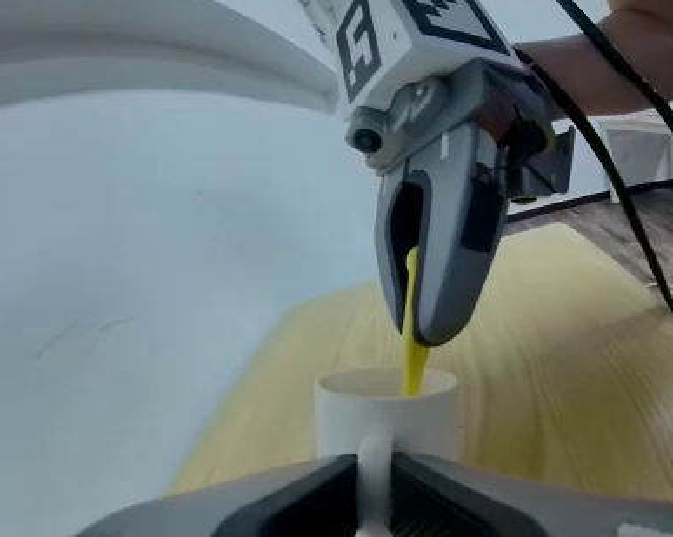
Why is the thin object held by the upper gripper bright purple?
It isn't purple; the thin object held by the upper gripper is yellow.
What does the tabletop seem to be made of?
Light-coloured wood
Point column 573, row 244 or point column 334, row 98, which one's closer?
point column 573, row 244
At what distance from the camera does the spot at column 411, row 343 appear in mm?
124 mm
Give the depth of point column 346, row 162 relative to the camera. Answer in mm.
1429 mm
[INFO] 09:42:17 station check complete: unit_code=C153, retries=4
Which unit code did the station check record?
The station check recorded unit code C153.
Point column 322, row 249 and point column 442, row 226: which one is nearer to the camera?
point column 442, row 226
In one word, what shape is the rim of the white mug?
Round
